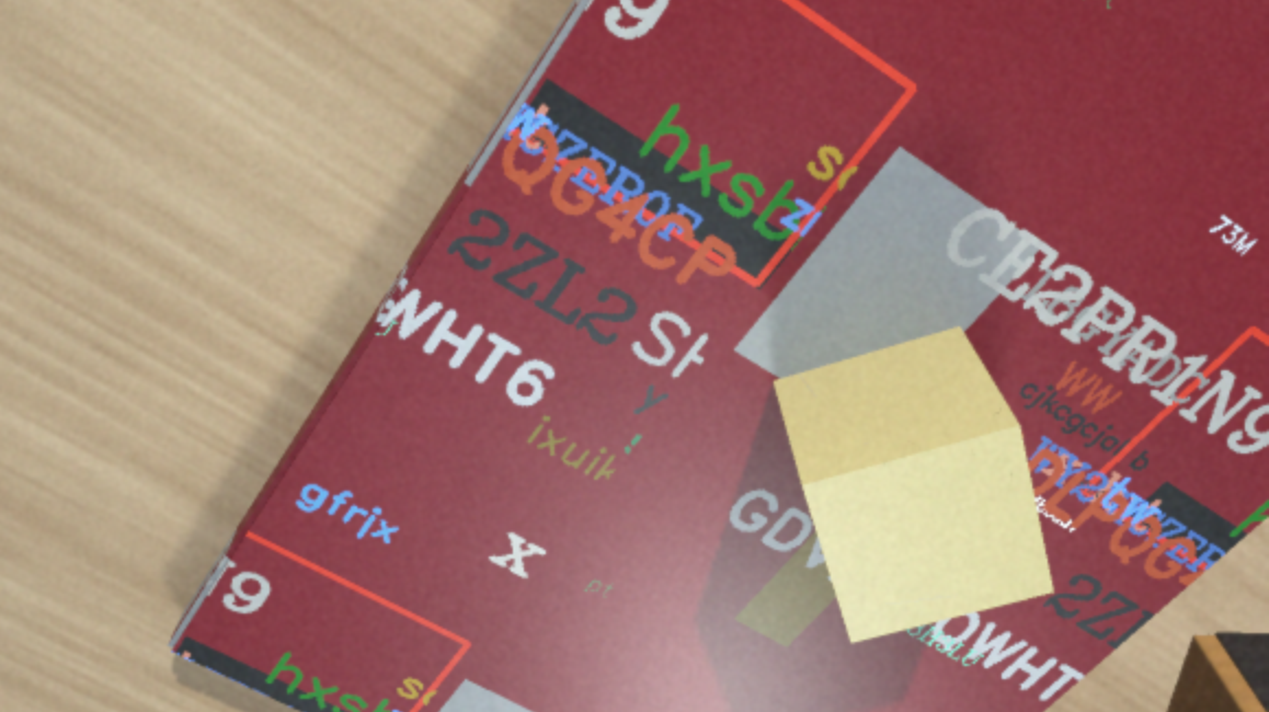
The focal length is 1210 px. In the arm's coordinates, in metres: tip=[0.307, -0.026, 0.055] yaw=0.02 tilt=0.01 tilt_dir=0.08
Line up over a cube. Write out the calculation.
Cube: at (915, 485)
Spot straight below the gripper: (581, 266)
Offset right in the picture ≈ 0.046 m
Offset up in the picture ≈ -0.018 m
Picture right, in the arm's axes = (cos(yaw), sin(yaw)) = (cos(0.02), sin(0.02)) = (1.000, 0.020)
Picture up, in the arm's axes = (-sin(yaw), cos(yaw)) = (-0.020, 1.000)
Move = offset right · picture right + offset up · picture up = 0.046 · (1.000, 0.020) + (-0.018) · (-0.020, 1.000) = (0.046, -0.017) m
Target = tip + move = (0.307, -0.026) + (0.046, -0.017) = (0.353, -0.043) m
Length of the move = √(0.046² + (-0.017)²) = 0.049 m
Already lined up (within 0.02 m)? 0.049 ≥ 0.02, so no
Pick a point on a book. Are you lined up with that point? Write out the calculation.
Book: at (641, 329)
Spot straight below the gripper: (581, 266)
Offset right in the picture ≈ 0.010 m
Offset up in the picture ≈ -0.010 m
Picture right, in the arm's axes = (cos(yaw), sin(yaw)) = (cos(0.02), sin(0.02)) = (1.000, 0.020)
Picture up, in the arm's axes = (-sin(yaw), cos(yaw)) = (-0.020, 1.000)
Move = offset right · picture right + offset up · picture up = 0.010 · (1.000, 0.020) + (-0.010) · (-0.020, 1.000) = (0.010, -0.010) m
Target = tip + move = (0.307, -0.026) + (0.010, -0.010) = (0.317, -0.036) m
Length of the move = √(0.010² + (-0.010)²) = 0.014 m
Lined up (within 0.02 m)? 0.014 < 0.02, so yes
